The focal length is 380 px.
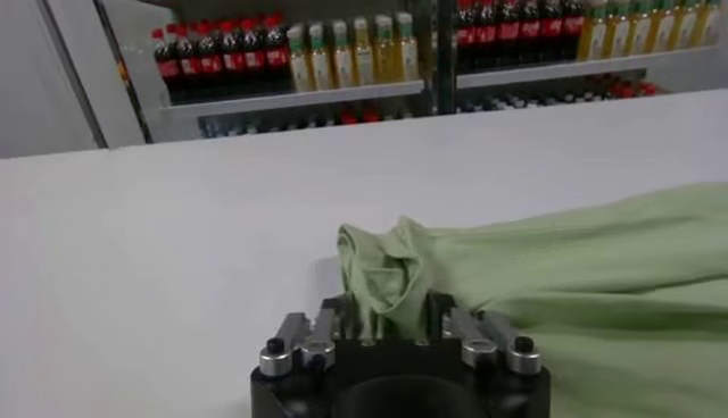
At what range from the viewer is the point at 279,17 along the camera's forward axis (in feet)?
3.742

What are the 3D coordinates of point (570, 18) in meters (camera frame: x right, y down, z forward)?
(0.626, -0.589, 1.133)

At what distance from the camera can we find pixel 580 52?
1180 millimetres

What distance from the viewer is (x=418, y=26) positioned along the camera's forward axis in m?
1.162

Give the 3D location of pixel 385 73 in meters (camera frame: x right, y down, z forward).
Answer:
(0.061, -0.442, 1.194)

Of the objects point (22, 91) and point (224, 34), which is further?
point (22, 91)

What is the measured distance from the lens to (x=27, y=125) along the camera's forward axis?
1871 millimetres

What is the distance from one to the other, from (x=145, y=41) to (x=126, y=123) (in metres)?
0.881

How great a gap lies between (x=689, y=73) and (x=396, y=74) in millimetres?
1027

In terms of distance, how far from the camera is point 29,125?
1.871m

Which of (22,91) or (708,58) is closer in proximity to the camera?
(708,58)

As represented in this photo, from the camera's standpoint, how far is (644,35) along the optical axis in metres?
1.187

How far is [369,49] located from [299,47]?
8.41 inches

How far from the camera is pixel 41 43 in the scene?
5.559ft

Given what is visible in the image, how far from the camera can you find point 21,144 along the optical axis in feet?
6.265

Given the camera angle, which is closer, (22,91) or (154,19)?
(154,19)

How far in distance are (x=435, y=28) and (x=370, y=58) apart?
0.212 meters

